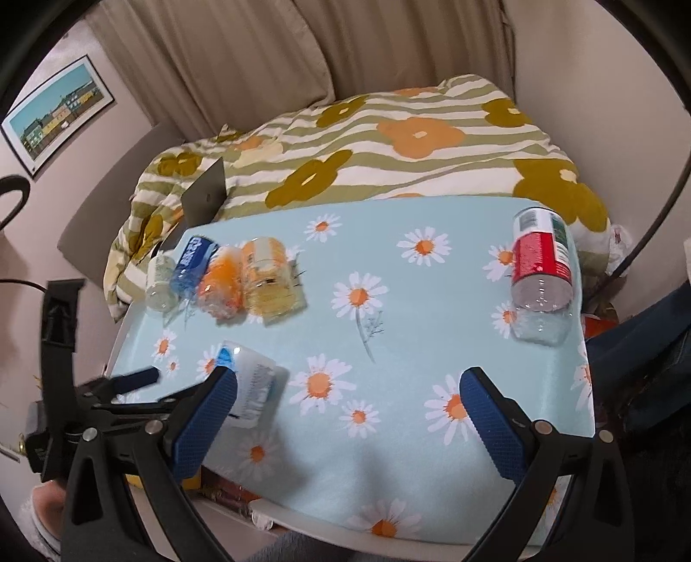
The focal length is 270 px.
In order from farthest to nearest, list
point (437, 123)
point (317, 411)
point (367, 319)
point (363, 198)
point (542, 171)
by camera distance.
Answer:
point (437, 123) > point (363, 198) > point (542, 171) > point (367, 319) > point (317, 411)

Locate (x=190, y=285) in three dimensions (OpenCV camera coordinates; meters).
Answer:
(-0.224, -0.013, 0.334)

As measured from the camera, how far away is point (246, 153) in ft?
3.356

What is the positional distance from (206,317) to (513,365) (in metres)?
0.392

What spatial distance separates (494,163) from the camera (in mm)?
469

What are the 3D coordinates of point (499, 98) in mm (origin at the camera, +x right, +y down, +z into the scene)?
(618, -792, 720)

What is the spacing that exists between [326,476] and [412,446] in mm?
83

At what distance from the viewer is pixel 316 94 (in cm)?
113.8

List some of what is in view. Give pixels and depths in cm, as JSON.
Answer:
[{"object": "table", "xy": [432, 328], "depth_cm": 25.0}]

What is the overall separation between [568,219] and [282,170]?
0.906 metres

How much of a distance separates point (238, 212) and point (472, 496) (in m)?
0.943

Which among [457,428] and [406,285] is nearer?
[457,428]

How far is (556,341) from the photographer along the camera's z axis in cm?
19.1

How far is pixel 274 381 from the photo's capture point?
0.887ft

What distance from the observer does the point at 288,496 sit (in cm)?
19.8

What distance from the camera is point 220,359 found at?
226 millimetres

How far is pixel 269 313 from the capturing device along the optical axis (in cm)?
30.4

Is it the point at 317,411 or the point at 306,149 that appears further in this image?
the point at 306,149
